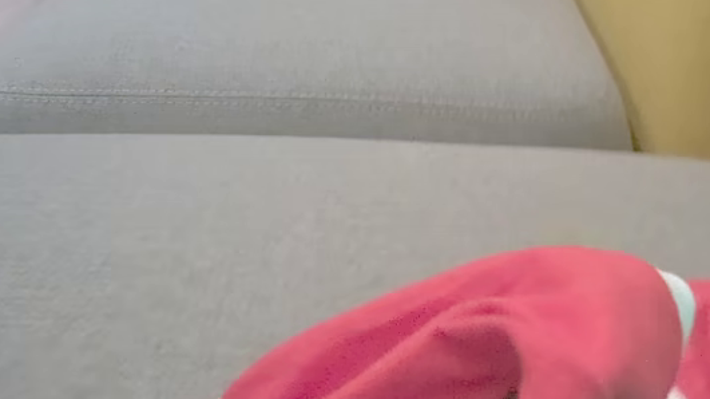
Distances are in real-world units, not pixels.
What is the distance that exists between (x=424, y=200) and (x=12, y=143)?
0.221 meters

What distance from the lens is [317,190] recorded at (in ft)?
1.143

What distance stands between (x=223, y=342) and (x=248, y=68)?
369 mm

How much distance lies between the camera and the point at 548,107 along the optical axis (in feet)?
1.818

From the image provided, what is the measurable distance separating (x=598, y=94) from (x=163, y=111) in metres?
0.346

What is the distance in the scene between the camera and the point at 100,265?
291 mm

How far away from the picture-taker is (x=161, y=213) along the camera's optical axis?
1.073 ft

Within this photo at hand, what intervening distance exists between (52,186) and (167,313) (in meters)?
0.124

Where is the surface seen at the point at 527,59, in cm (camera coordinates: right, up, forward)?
(14.8, 12.2, 59.5)

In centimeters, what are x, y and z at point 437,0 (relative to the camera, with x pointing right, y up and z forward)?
(8.2, 18.5, 68.2)

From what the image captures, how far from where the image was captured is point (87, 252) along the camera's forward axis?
0.299m

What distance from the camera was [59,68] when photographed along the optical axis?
0.603 metres

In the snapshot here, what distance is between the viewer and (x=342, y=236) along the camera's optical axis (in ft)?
1.009

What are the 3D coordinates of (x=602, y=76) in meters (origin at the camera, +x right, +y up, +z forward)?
(0.220, 0.114, 0.601)

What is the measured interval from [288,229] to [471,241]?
80mm

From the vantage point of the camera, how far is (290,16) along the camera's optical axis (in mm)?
638

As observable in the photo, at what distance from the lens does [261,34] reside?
2.023 feet
